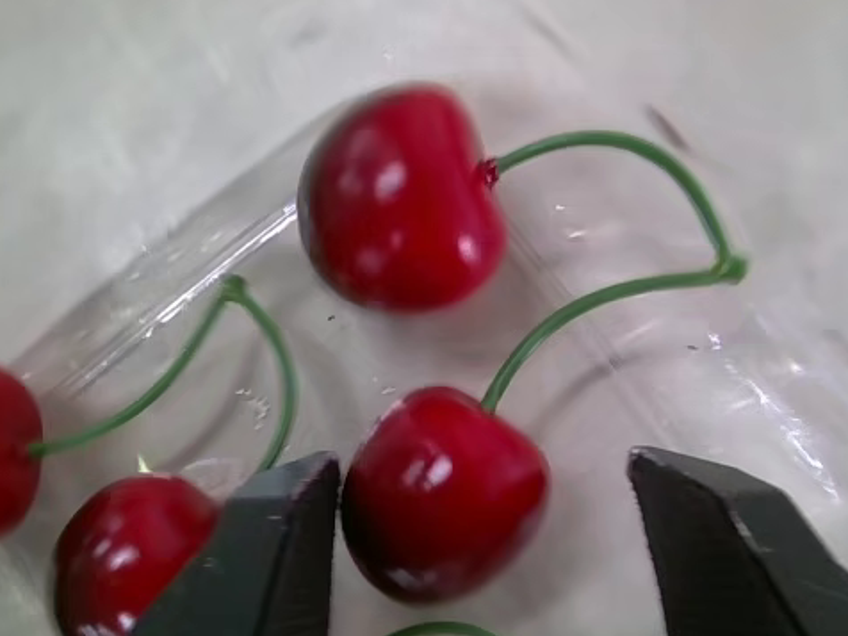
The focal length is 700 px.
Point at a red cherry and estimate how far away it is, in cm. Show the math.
Location: (401, 223)
Endpoints: (370, 98), (423, 309)
Size in the image = √((423 - 370)² + (309 - 98)²) = 218 px
Actual size ≈ 3.2 cm
Depth = focal length × actual size / size in the image = 700 × 3.2 / 218 = 10.3 cm
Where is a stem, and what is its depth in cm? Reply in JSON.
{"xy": [232, 294], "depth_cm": 12.3}
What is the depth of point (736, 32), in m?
0.116
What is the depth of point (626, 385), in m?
0.118
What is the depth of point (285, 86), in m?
0.122
